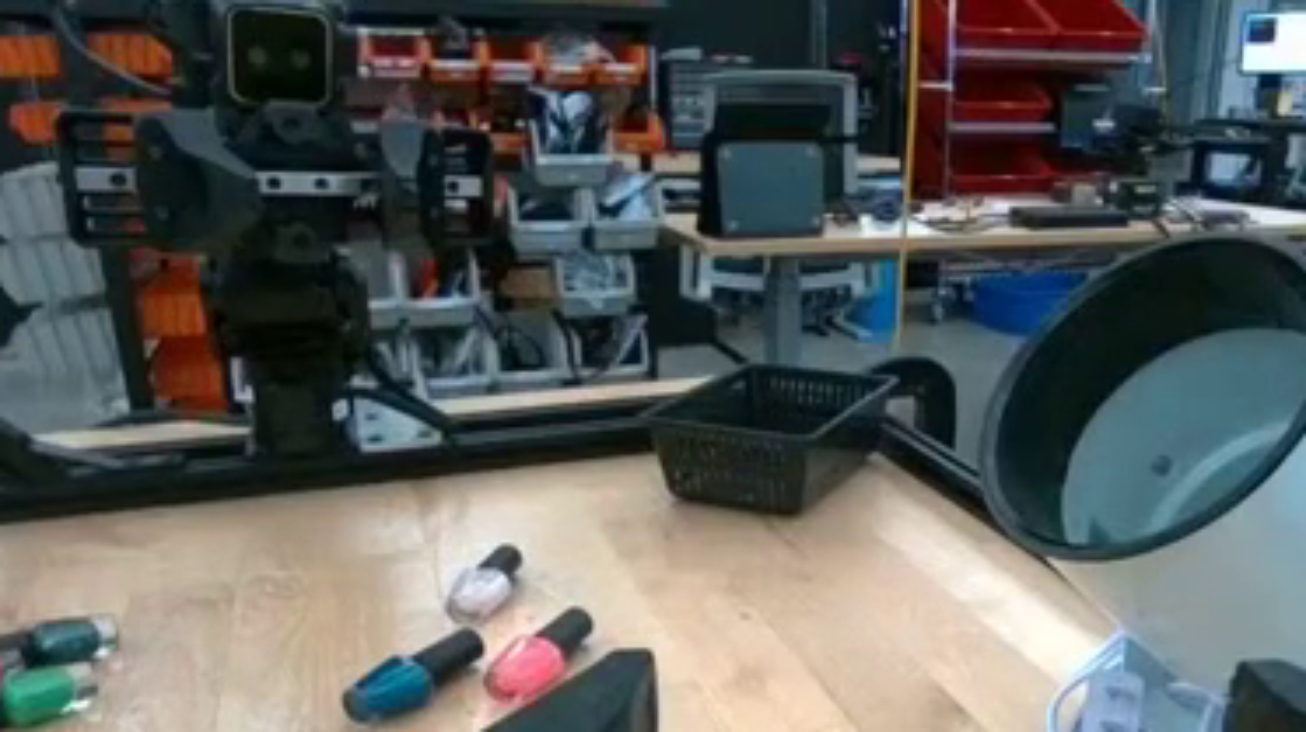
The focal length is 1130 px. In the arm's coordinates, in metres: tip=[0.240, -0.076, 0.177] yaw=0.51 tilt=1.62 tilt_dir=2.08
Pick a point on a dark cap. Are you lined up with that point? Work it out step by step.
Dark cap: pixel (572, 625)
Going straight down, the gripper lands: below the picture
Error right in the picture ≈ -0.117 m
Error up in the picture ≈ 0.359 m
Picture right, in the arm's axes = (cos(yaw), sin(yaw)) = (cos(0.51), sin(0.51)) = (0.873, 0.488)
Picture up, in the arm's axes = (-sin(yaw), cos(yaw)) = (-0.488, 0.873)
Move = error right · picture right + error up · picture up = -0.117 · (0.873, 0.488) + 0.359 · (-0.488, 0.873) = (-0.277, 0.256) m
Goal = tip + move = (0.240, -0.076) + (-0.277, 0.256) = (-0.037, 0.180) m
Distance to move = √((-0.277)² + 0.256²) = 0.377 m
Lined up (within 0.02 m)? 0.377 ≥ 0.02, so no
